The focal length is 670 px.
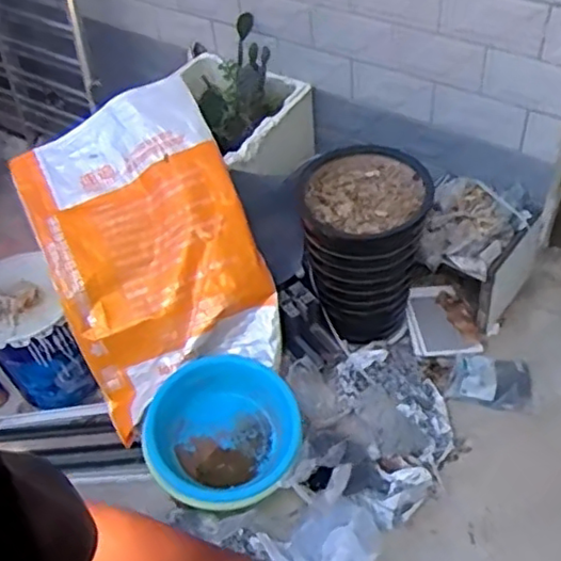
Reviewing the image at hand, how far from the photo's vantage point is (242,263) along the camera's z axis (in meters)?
1.677

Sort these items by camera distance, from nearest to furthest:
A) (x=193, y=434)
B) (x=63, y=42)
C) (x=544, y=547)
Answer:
(x=544, y=547), (x=193, y=434), (x=63, y=42)

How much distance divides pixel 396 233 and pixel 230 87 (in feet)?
2.756

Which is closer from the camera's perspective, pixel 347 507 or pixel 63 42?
pixel 347 507

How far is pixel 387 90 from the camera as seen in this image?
1.880 meters

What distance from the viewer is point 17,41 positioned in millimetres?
2565

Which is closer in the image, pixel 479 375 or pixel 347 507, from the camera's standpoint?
pixel 347 507

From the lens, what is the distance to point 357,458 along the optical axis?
5.174ft

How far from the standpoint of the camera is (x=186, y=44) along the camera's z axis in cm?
219.0

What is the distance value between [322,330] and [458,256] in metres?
0.410

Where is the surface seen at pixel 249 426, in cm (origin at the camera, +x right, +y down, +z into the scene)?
(-8.0, 36.9, 169.0)

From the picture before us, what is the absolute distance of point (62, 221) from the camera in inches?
69.56

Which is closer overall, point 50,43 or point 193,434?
point 193,434

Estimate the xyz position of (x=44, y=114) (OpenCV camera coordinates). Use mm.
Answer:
(-943, -662, 2722)

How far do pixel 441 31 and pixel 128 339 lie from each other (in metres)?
1.104

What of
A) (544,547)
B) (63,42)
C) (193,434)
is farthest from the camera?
(63,42)

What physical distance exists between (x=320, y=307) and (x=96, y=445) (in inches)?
28.06

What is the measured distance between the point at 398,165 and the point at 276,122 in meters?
0.441

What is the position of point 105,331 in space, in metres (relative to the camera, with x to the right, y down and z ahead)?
(-0.440, 0.128, 1.689)

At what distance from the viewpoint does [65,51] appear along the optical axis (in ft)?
8.343

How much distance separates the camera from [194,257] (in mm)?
1706

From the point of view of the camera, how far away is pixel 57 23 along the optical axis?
2.437 meters

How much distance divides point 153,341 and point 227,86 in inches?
35.14
